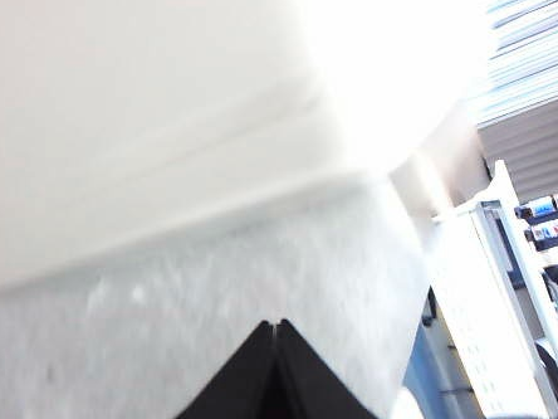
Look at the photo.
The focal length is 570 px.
From the camera, how far is point <120, 318>?
30.4 cm
How far does the camera sit from point <327, 391>?
8.8 cm
Estimate, in the real 3D scene, the distance from point <225, 269> to point <96, 310>.
12.3 cm
what is distance of point <47, 316> to the camera
26.6 cm
How far is it from point <47, 316> over to point <327, 391>?
21.3 cm
Checking: how far is point <8, 332> from my camera right now?
24.7 cm
Along the viewing direction, how far away is point <298, 393>?
8.9 cm
